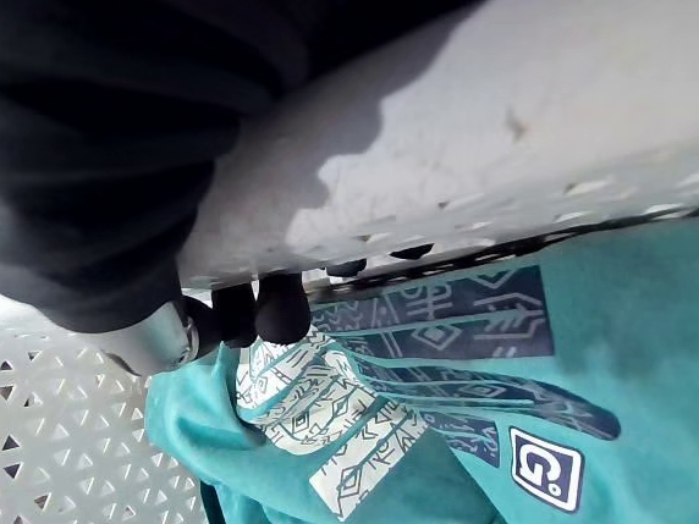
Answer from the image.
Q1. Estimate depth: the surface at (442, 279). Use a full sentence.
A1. In this image, the depth of the surface at (442, 279) is roughly 13.3 centimeters.

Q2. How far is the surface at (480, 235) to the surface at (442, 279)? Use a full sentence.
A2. Taking depth into account, the surface at (480, 235) and the surface at (442, 279) are 3.8 centimeters apart.

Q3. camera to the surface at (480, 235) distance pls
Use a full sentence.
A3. The surface at (480, 235) is at a depth of 9.8 centimeters.

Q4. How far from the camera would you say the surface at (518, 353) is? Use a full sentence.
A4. Relative to the camera, the surface at (518, 353) sits at a depth of 12.6 centimeters.

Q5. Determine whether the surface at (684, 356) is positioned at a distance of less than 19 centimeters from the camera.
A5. Yes

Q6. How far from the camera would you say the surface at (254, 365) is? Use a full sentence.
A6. The z-distance from the camera to the surface at (254, 365) is 16.8 centimeters.

